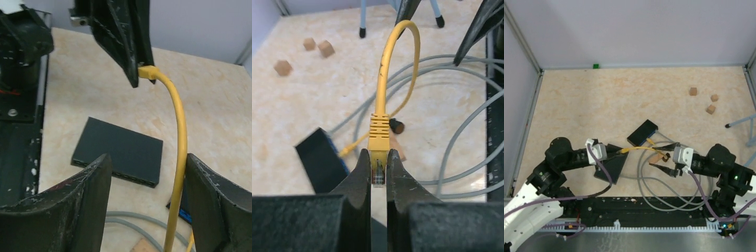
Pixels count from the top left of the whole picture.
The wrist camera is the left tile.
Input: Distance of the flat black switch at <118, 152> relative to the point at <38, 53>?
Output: 21.7 cm
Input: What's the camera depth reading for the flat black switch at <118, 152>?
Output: 42.1 cm
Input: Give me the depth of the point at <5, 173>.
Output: 37.1 cm
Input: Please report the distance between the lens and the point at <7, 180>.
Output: 36.5 cm
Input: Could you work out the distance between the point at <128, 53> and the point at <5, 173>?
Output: 28.7 cm
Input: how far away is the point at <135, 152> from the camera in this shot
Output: 43.1 cm
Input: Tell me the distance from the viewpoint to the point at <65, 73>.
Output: 55.2 cm
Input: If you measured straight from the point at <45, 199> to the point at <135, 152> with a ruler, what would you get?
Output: 35.4 cm
